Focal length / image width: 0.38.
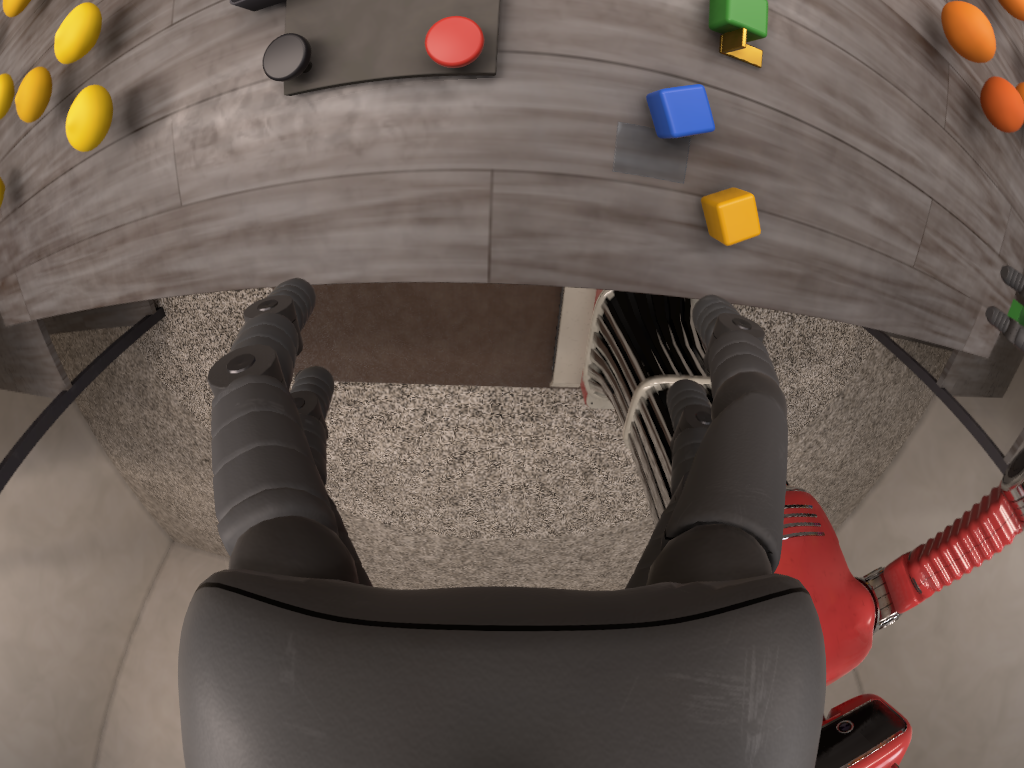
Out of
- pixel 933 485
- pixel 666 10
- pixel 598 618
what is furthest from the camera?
pixel 933 485

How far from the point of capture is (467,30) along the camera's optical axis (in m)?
0.26

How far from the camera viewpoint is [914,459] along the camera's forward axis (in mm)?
1808

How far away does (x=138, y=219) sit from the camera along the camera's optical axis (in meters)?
0.36

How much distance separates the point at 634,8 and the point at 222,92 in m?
0.49

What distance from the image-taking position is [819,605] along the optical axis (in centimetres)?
36.1

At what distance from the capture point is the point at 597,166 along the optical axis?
38.4cm

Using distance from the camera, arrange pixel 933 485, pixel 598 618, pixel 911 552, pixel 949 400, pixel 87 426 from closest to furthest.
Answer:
1. pixel 598 618
2. pixel 911 552
3. pixel 949 400
4. pixel 933 485
5. pixel 87 426

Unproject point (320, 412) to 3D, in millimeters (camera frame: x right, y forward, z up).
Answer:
(-66, 123, -10)

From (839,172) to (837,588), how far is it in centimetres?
60.7

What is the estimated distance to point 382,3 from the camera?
0.25 metres

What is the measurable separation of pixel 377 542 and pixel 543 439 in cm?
138.1

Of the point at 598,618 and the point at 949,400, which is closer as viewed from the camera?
the point at 598,618

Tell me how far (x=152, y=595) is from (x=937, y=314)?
497.5 centimetres

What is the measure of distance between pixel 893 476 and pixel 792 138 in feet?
11.06

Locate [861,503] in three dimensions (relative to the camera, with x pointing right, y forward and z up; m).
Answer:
(3.065, 2.329, -1.048)

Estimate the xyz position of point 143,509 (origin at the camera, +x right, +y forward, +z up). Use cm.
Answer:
(-334.4, 227.7, -113.9)

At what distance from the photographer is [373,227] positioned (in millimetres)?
420

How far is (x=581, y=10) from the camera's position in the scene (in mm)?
273

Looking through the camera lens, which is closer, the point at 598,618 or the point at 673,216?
the point at 598,618

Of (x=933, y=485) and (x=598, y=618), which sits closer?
(x=598, y=618)

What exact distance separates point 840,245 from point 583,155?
0.42m

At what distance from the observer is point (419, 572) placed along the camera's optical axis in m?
2.51
